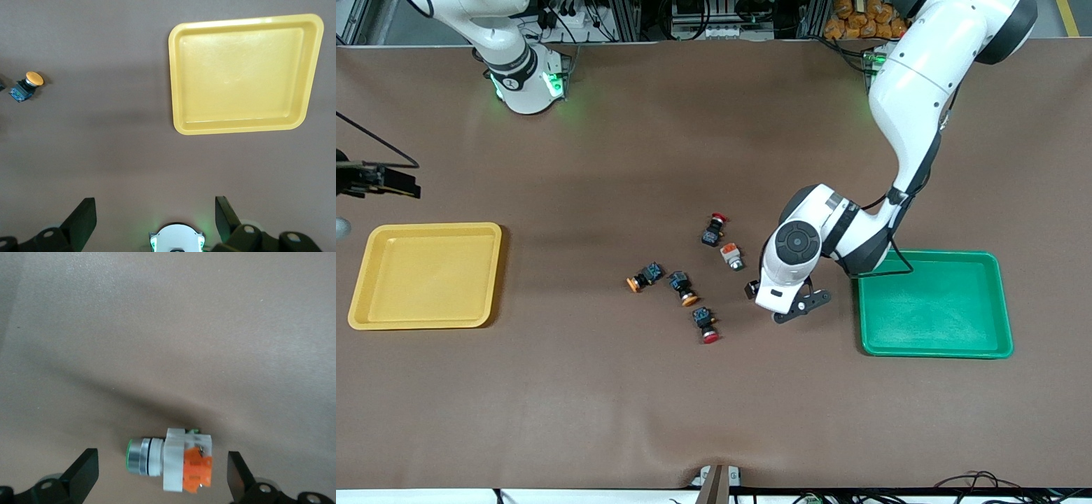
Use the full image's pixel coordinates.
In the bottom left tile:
How much do the fingers need to go left or right to get in line with the white-and-orange green button at x=169, y=458? Report lengths in cm. Leave out the unit. Positive means left. -0.5
by how far is the white-and-orange green button at x=169, y=458 above or below the gripper axis in the wrist cam image
Report lengths in cm. Leave out the unit. Count down as positive. -0.8
